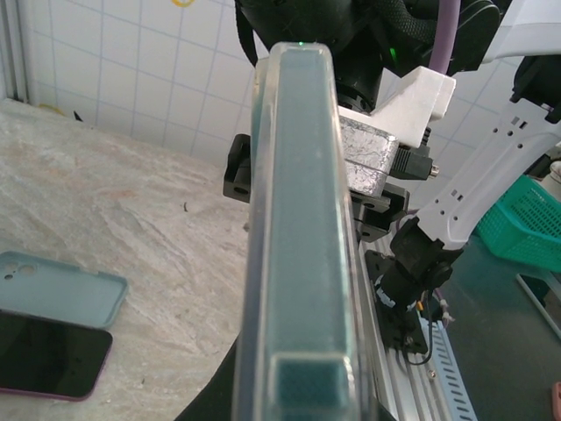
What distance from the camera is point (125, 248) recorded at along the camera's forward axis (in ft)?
1.553

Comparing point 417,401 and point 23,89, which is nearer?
point 417,401

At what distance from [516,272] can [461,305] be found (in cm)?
26.1

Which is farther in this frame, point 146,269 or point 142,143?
point 142,143

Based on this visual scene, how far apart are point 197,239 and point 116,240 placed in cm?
11.5

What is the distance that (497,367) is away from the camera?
1.719ft

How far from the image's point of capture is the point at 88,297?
0.399 m

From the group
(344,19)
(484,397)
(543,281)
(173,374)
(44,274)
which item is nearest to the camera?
(344,19)

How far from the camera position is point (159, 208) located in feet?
1.828

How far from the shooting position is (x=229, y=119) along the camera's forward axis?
0.738 meters

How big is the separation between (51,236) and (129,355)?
0.204 meters

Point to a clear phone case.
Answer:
(302, 220)

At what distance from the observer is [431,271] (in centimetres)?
48.6

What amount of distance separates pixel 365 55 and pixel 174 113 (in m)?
0.592

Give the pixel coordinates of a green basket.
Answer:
(526, 224)

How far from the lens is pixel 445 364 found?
0.497 meters

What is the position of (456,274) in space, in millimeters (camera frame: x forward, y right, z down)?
(682, 353, 125)

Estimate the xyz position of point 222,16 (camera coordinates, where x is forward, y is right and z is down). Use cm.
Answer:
(62.3, -10.5, -35.8)

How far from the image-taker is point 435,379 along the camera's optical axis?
471 millimetres
